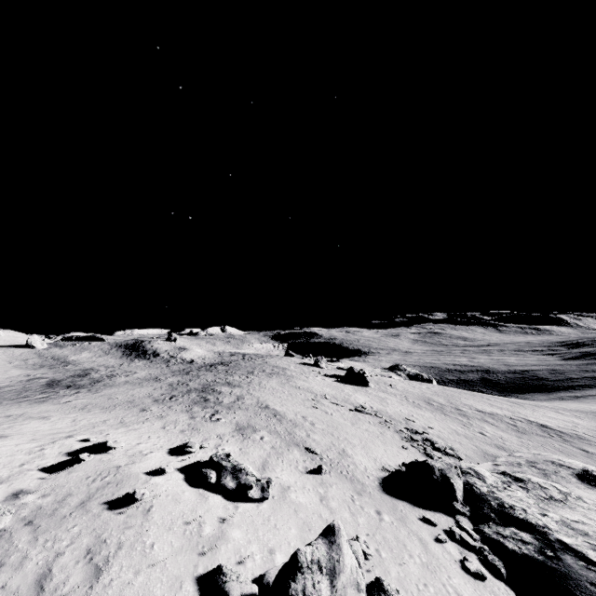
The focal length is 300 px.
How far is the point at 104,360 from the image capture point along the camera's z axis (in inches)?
2496

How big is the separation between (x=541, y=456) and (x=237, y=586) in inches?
1228

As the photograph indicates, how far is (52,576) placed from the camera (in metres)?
7.34

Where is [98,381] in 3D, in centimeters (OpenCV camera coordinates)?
(-2727, 1138, 4069)

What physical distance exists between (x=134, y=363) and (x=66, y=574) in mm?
61534

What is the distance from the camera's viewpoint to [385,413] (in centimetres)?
3559

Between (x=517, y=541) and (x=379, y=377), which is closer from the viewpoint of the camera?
(x=517, y=541)

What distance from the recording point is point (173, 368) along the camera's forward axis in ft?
182

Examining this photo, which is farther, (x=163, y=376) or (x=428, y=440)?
(x=163, y=376)

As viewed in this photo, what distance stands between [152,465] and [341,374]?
1948 inches

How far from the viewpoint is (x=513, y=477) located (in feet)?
72.4

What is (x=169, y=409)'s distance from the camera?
24.6 meters

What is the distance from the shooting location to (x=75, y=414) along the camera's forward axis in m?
21.2

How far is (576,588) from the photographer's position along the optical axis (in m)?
11.7

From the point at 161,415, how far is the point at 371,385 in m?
36.6

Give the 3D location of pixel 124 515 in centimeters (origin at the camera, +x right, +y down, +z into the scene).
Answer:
(-558, 699, 958)

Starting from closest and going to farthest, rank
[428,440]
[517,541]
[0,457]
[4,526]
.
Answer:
[4,526], [0,457], [517,541], [428,440]

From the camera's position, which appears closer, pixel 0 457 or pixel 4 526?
pixel 4 526

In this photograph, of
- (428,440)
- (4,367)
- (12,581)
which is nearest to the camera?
(12,581)

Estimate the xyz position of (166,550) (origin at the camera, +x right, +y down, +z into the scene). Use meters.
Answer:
(-3.87, 7.42, 8.75)

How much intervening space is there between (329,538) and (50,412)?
938 inches

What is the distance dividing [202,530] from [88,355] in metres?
72.6

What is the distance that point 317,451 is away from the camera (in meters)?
19.5
